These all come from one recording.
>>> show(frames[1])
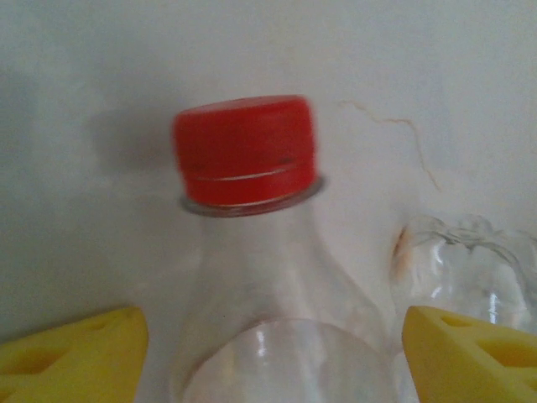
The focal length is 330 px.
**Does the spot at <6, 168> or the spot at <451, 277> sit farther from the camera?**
the spot at <451, 277>

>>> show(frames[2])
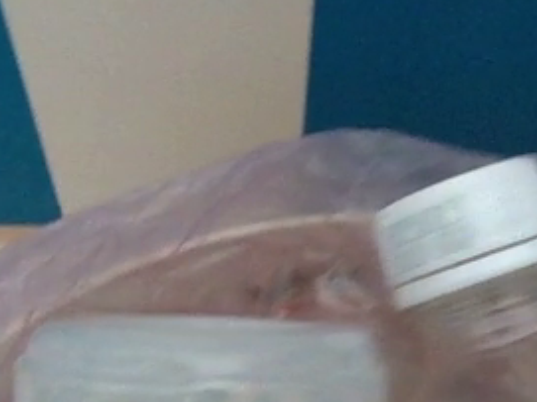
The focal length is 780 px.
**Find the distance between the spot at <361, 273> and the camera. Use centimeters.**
21 centimetres

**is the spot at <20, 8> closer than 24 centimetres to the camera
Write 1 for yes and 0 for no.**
0

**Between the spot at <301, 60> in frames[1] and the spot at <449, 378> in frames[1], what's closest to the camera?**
the spot at <449, 378> in frames[1]

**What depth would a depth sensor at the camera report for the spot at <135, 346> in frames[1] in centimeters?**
9 centimetres

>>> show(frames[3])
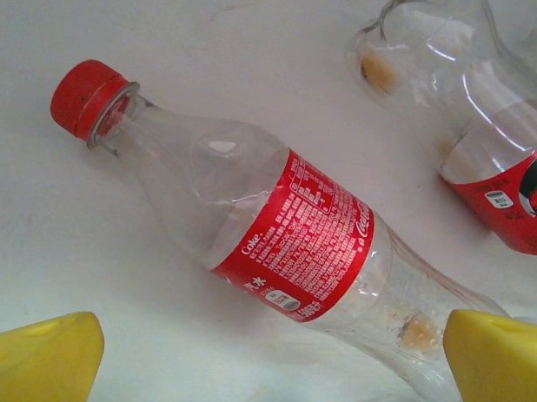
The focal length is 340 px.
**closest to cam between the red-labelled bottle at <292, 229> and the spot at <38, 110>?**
the red-labelled bottle at <292, 229>

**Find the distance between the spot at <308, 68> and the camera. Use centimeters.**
21 centimetres

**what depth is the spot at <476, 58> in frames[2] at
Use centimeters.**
34 centimetres

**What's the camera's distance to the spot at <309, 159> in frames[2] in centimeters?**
20 centimetres

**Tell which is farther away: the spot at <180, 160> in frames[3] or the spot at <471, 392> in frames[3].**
the spot at <180, 160> in frames[3]

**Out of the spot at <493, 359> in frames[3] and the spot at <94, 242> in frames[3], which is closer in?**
the spot at <493, 359> in frames[3]

